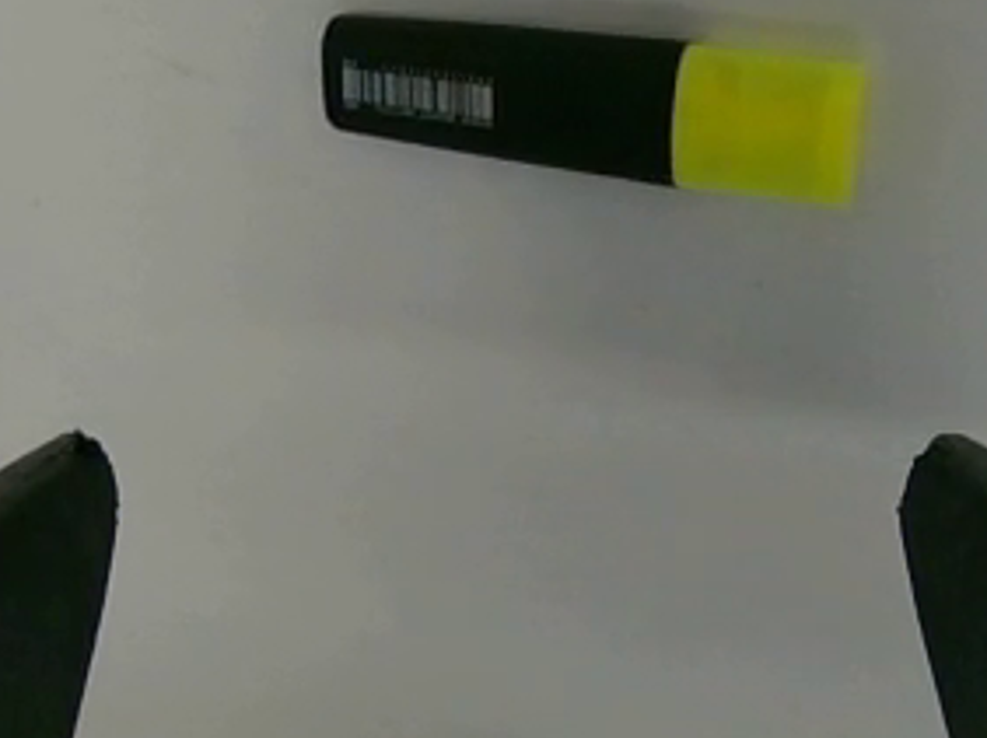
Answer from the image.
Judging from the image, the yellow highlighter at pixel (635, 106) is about ten centimetres long.
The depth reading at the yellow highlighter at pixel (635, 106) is twenty-five centimetres.
